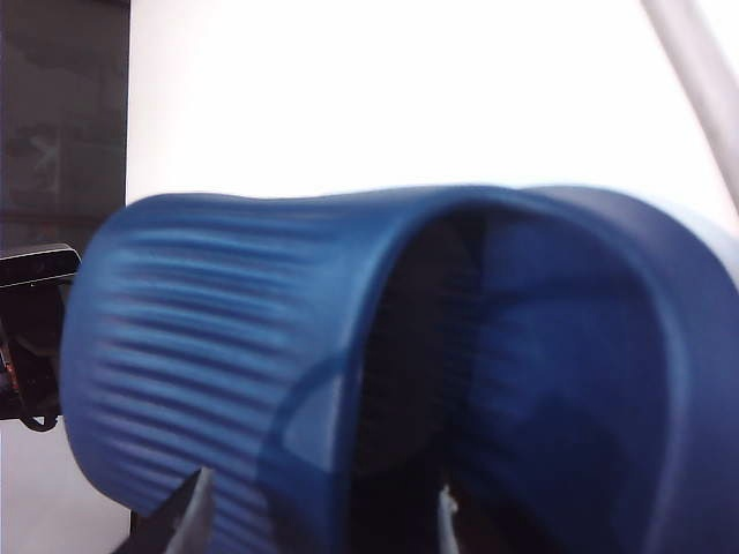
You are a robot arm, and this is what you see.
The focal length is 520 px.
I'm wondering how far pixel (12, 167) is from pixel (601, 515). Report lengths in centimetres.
The segment joining pixel (601, 515) and pixel (12, 167) has a length of 306.9 cm.
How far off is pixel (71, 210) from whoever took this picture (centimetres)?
The photo places pixel (71, 210) at a depth of 267.1 cm.
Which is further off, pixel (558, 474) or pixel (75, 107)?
When pixel (558, 474) and pixel (75, 107) are compared by camera distance, the farther is pixel (75, 107).
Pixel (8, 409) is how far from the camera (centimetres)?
From the lens, pixel (8, 409) is about 43.0 cm away.
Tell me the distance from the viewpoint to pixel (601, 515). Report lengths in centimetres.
The estimated depth of pixel (601, 515) from the camera is 8.7 cm.
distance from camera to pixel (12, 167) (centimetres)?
Pixel (12, 167) appears at a camera distance of 252.4 cm.
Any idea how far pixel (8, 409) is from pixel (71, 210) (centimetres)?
Pixel (71, 210) lies at a distance from pixel (8, 409) of about 260.0 cm.
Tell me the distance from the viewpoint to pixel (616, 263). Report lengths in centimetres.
The camera sees pixel (616, 263) at a depth of 8.7 cm.
